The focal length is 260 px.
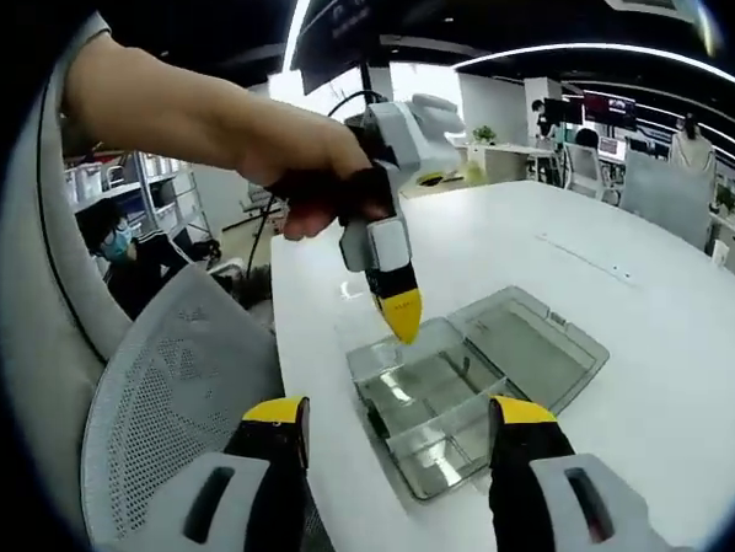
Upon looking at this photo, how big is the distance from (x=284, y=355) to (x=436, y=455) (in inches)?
9.07

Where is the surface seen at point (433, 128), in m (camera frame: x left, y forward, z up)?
(-0.046, 0.164, 0.109)

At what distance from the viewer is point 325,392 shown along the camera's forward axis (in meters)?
0.266

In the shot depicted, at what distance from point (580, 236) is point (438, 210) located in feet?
1.386

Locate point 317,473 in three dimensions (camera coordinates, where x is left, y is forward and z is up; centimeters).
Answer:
(5.0, 18.2, -17.8)

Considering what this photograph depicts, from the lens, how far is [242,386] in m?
0.257

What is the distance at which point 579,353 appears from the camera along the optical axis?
0.200 m

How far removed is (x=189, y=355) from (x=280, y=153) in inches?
8.54

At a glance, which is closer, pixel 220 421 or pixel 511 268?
pixel 220 421

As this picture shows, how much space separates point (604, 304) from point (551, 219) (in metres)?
0.401

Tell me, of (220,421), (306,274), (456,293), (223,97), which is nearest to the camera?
(223,97)

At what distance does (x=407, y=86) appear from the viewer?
377.9 centimetres

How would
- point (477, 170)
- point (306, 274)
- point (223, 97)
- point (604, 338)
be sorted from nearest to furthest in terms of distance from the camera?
point (223, 97), point (604, 338), point (306, 274), point (477, 170)

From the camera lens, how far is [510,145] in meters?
3.605

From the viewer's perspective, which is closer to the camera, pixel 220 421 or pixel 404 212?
pixel 220 421

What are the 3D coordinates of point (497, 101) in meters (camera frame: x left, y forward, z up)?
(-2.655, 4.104, 3.795)

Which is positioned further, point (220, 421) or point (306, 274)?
point (306, 274)

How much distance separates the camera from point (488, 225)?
59.2cm

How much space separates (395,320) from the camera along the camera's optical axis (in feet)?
0.602

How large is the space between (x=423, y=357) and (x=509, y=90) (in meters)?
6.378

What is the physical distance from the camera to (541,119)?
3.025 metres

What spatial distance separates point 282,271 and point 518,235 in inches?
21.44

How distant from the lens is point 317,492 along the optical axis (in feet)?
0.543
